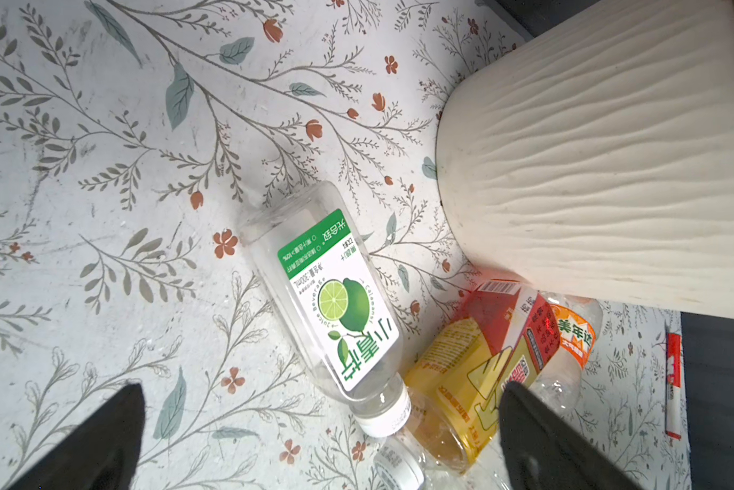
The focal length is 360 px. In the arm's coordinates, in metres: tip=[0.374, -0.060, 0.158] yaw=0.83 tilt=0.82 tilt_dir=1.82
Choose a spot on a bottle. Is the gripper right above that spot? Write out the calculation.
Bottle: at (304, 241)
Where the gripper would land: (193, 333)
Gap right in the picture ≈ 0.052 m
Gap up in the picture ≈ 0.050 m
Picture right, in the arm's axes = (cos(yaw), sin(yaw)) = (cos(0.83), sin(0.83)) = (0.675, 0.738)
Picture up, in the arm's axes = (-sin(yaw), cos(yaw)) = (-0.738, 0.675)
Move = gap right × picture right + gap up × picture up = 0.052 × (0.675, 0.738) + 0.050 × (-0.738, 0.675) = (-0.002, 0.072) m
Target = tip + move = (0.374, -0.060) + (-0.002, 0.072) = (0.372, 0.012) m
Length of the move = √((-0.002)² + 0.072²) = 0.072 m
Lined up (within 0.02 m)? 0.072 ≥ 0.02, so no
